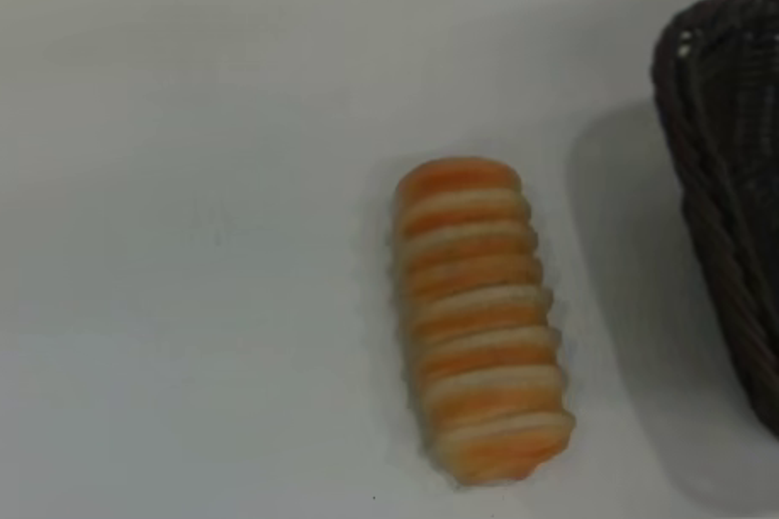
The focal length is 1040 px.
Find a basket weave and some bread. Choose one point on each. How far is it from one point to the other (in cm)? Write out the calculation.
Basket weave: pixel (717, 55), depth ~ 43.2 cm
Bread: pixel (476, 301), depth ~ 44.0 cm
Offset across the image ~ 13.9 cm
Depth offset = 44.0 - 43.2 = 0.8 cm
Total distance = sqrt(offset across the image**2 + depth offset**2) = sqrt(13.9**2 + 0.8**2) = 13.9 cm
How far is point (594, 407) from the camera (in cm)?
46.3
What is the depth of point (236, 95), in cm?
51.0
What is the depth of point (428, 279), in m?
0.450
